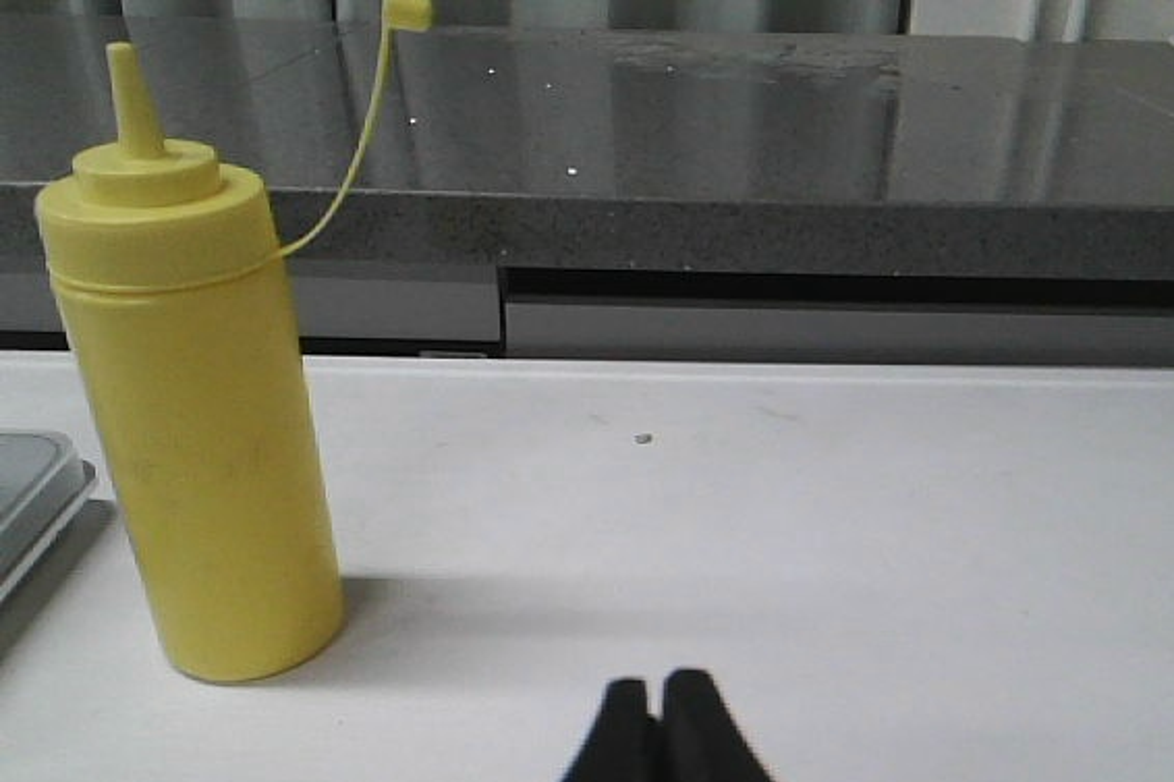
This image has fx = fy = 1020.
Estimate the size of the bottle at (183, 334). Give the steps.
True span ~ 19.5 cm
Opposite edges: (110, 47), (270, 672)
Span in the image = sqrt((270 - 110)**2 + (672 - 47)**2) = 645 px
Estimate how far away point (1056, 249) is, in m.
0.539
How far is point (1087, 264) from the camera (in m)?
0.543
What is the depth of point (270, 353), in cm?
30.4
